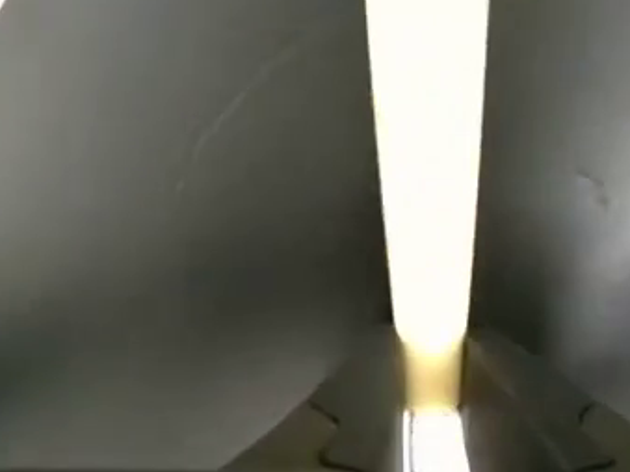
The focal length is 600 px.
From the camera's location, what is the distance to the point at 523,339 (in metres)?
0.10

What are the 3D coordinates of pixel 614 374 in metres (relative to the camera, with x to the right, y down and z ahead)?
(0.049, 0.023, 0.094)

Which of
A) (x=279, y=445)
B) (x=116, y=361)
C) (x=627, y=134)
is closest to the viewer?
(x=279, y=445)

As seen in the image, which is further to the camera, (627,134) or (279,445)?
(627,134)

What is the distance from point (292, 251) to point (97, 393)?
44 mm

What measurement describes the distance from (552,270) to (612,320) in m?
0.01

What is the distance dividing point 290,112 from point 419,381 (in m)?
0.05

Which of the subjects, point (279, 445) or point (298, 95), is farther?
point (298, 95)

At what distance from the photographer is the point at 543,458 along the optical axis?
2.47 inches

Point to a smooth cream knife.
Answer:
[424,132]

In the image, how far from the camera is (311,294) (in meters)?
0.10

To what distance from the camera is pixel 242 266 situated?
0.332 ft

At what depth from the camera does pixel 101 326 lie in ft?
0.35

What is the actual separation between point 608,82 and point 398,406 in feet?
0.18

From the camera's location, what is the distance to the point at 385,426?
0.07 metres

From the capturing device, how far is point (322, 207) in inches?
3.81

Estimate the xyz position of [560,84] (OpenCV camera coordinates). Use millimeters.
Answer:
(37, -23, 87)

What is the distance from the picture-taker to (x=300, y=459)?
0.06m
